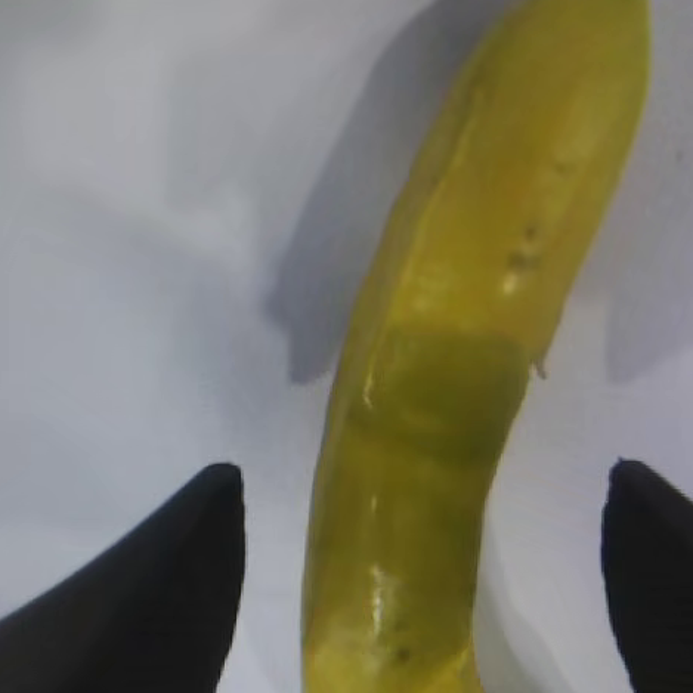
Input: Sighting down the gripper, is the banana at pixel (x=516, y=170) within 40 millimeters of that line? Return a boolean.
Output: false
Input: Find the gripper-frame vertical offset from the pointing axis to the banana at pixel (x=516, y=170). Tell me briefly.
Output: The gripper should go 0.054 meters up.
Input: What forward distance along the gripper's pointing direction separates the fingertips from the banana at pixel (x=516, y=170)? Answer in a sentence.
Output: The remaining forward travel before the fingers are even with the banana at pixel (x=516, y=170) is 0.018 meters.
